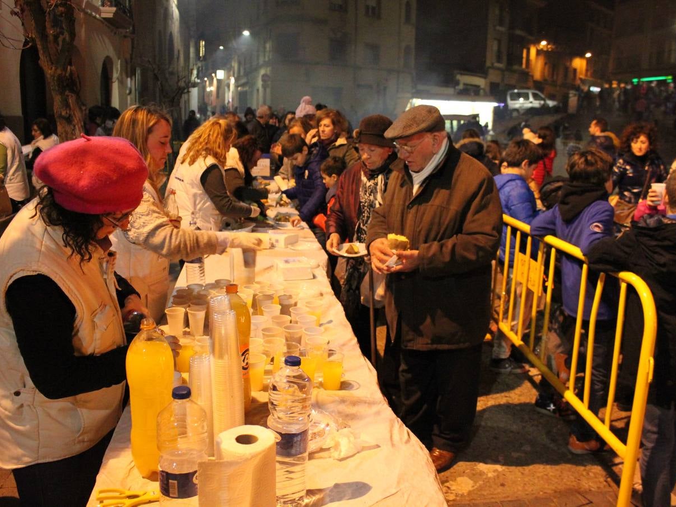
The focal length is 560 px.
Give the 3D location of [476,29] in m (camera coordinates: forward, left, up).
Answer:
(43.23, -10.71, 17.31)

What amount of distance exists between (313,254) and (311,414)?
8.71 ft

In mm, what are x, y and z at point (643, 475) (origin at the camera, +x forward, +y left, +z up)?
(3063, -1663, -1209)

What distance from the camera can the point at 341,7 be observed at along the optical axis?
3619cm

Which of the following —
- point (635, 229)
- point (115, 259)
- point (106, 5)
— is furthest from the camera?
point (106, 5)

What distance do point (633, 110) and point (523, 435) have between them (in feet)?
89.1

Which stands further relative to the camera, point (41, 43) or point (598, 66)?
point (598, 66)

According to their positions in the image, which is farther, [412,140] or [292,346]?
[412,140]

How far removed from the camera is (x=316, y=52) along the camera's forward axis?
1413 inches

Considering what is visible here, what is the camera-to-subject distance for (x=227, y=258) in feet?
12.4

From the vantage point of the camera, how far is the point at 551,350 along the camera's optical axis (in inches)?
155

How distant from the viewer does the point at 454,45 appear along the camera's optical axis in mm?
42252

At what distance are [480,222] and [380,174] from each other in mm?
1270

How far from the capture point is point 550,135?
874 cm

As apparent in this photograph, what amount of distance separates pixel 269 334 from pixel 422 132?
1.44 metres

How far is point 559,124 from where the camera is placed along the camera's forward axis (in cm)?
2863

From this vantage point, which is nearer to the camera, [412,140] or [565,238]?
[412,140]

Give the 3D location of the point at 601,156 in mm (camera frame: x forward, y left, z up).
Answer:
(3676, -1728, 633)

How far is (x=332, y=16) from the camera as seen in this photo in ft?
118

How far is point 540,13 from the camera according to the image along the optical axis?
1901 inches

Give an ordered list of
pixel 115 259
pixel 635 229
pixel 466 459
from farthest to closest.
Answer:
1. pixel 466 459
2. pixel 635 229
3. pixel 115 259

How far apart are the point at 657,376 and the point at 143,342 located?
2562mm

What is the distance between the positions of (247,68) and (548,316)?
41099 mm
